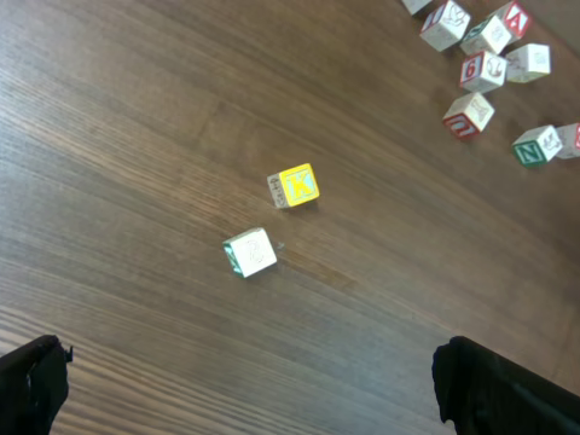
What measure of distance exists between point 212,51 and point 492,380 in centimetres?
32.4

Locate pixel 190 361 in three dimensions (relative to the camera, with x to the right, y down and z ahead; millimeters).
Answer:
(-82, 118, 315)

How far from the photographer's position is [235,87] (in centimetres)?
33.8

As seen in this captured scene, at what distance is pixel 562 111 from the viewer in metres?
0.493

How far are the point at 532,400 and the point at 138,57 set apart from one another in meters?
0.331

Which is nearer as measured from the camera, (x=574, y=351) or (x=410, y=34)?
(x=410, y=34)

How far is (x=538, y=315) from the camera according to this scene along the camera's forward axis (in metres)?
0.465

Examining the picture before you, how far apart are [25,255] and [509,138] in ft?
1.610

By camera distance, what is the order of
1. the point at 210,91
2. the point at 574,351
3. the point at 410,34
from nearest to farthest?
1. the point at 210,91
2. the point at 410,34
3. the point at 574,351

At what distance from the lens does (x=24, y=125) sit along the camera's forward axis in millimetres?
274

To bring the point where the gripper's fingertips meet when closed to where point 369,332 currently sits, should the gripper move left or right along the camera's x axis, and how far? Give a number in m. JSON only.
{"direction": "right", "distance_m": 0.083}

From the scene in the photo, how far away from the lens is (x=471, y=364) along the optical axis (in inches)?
3.47

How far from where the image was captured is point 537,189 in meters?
0.472

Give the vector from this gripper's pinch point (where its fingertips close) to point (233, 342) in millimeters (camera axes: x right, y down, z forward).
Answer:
(-39, 72, 234)

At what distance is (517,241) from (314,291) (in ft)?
0.835

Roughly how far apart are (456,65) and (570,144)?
0.514ft

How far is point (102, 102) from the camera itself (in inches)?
11.64

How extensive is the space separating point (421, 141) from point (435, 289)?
0.151 m

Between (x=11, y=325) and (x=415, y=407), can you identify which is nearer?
(x=11, y=325)

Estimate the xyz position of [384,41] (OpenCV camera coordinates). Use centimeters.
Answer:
(9.4, -17.6, 39.9)

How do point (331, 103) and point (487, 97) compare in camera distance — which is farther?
point (487, 97)

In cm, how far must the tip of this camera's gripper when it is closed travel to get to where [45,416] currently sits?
4.9

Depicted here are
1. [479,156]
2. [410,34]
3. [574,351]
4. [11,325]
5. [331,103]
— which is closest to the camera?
[11,325]

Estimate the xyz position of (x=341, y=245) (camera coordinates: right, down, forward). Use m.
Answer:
(0.047, 0.026, 0.371)

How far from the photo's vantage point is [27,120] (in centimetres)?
27.5

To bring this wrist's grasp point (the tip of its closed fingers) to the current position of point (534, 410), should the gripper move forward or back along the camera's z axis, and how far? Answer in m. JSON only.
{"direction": "back", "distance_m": 0.025}

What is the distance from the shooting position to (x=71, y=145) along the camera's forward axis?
0.286 metres
